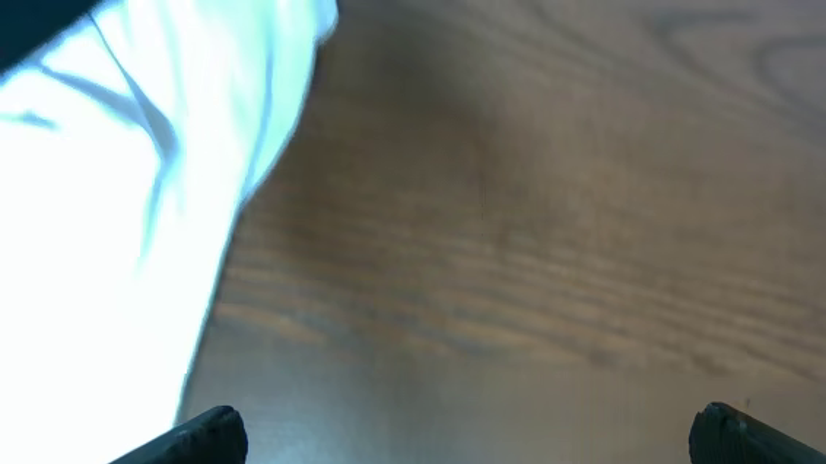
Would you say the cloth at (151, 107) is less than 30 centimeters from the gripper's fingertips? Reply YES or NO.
YES
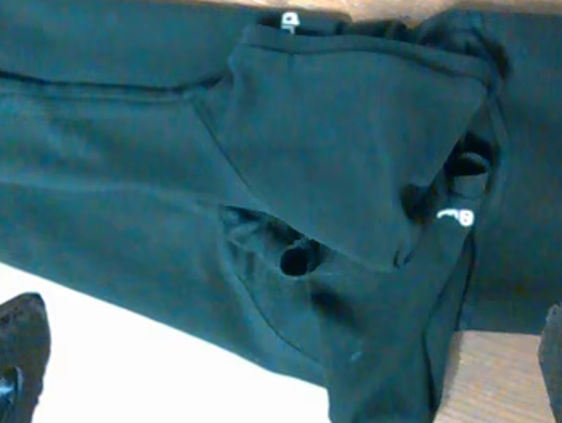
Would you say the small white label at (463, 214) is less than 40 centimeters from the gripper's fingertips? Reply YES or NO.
YES
